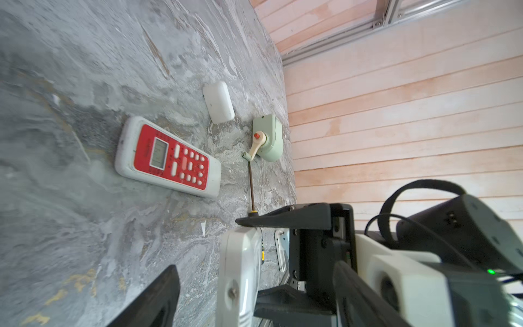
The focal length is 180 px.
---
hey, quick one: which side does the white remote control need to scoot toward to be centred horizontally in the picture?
right
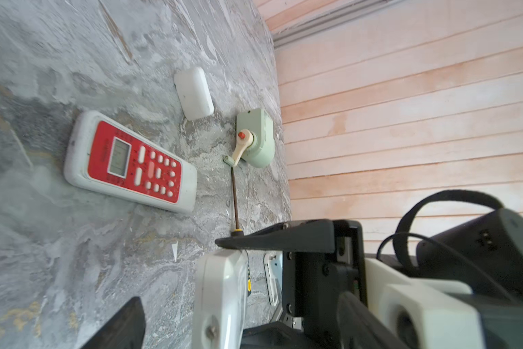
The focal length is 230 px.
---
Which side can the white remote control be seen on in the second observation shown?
left
